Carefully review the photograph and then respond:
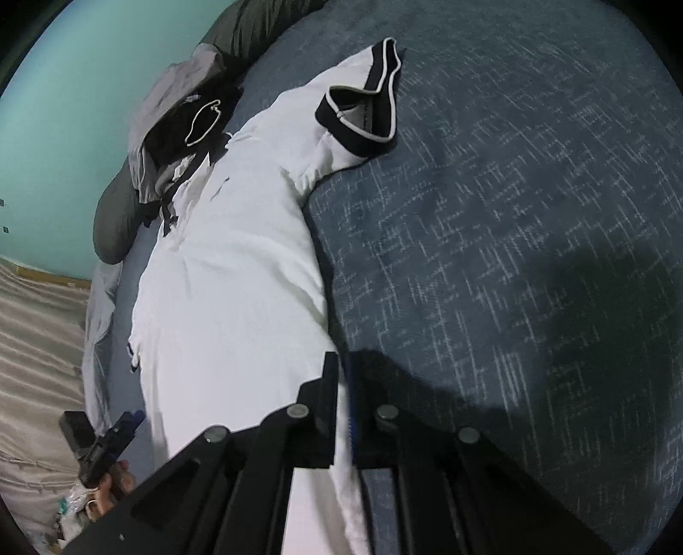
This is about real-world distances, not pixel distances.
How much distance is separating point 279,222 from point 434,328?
130 millimetres

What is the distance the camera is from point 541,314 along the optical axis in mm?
78

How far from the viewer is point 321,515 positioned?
0.350ft

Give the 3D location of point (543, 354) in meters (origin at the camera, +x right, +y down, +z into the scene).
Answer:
(0.075, 0.023, 0.074)

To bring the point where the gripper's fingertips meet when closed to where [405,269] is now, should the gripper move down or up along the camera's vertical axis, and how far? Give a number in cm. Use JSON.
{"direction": "up", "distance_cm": 4.8}

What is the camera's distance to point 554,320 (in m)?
0.07

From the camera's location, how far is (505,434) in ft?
0.24

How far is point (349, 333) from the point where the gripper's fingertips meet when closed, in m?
0.02

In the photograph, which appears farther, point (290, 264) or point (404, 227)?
point (290, 264)

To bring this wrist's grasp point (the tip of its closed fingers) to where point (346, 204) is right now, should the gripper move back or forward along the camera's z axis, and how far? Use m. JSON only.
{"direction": "forward", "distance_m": 0.026}

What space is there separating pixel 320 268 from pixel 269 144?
0.15m

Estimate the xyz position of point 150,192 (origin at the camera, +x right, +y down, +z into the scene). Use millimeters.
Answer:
(-488, -258, 512)

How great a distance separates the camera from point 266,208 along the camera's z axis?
0.643ft

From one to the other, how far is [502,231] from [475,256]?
1.7 centimetres

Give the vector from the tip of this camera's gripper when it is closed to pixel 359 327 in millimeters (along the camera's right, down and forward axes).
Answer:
(9, -19, 5)

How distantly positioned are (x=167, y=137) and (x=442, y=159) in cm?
66.9

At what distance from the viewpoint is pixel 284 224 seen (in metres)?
0.18

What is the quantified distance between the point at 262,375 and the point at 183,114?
652mm

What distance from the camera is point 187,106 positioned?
440mm

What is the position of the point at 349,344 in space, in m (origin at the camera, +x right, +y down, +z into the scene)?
(0.005, 0.027, 0.137)

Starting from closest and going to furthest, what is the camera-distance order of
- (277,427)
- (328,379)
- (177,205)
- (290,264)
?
1. (277,427)
2. (328,379)
3. (290,264)
4. (177,205)

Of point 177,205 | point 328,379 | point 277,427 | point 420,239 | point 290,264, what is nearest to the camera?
point 277,427

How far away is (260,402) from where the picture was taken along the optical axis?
162 millimetres

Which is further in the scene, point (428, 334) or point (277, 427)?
point (428, 334)

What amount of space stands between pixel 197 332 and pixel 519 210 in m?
0.28

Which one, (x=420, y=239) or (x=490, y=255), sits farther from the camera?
(x=420, y=239)

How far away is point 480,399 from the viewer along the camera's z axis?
85 mm
